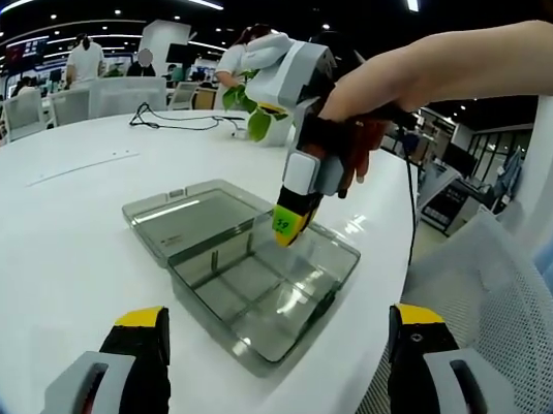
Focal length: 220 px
Question: Could you estimate how far the spot at (115, 133) is from the camera in metres?
Answer: 0.521

Question: Please report the distance between the lens and the spot at (179, 103). Answer in metres.
Answer: 2.454

Question: Find the depth of the spot at (234, 171). Answer in metres.
Answer: 0.446

Question: What's the range from the camera to the spot at (416, 66) in metres?
Answer: 0.103

Question: In this picture, how far from the camera is the spot at (440, 305) in metres?
Answer: 0.192

Question: Depth of the spot at (269, 230) from the viewer in metres?
Answer: 0.266

